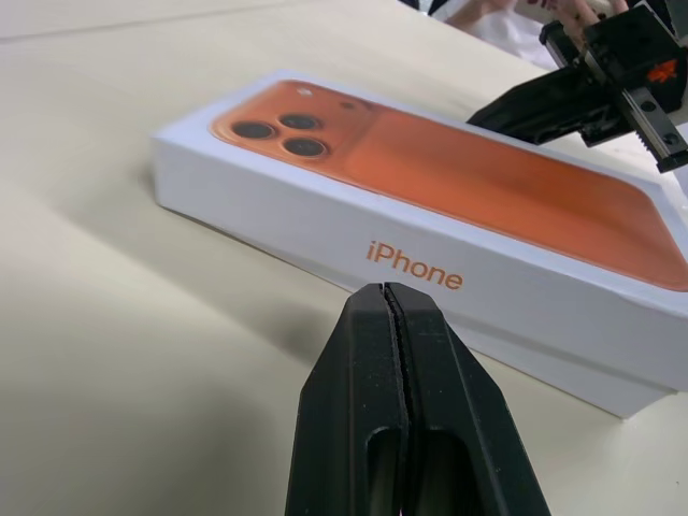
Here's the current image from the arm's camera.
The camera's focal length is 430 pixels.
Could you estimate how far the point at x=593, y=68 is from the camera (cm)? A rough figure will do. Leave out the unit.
20
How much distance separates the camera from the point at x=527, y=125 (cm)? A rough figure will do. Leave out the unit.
21
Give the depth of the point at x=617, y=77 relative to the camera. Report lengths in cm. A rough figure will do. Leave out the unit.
18
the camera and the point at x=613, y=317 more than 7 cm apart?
Yes
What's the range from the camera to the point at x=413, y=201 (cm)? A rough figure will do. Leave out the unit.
13
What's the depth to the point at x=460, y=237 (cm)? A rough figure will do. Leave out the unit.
12
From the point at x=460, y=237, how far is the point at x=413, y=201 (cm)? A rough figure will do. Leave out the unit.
2
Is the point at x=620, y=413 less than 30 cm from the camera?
Yes
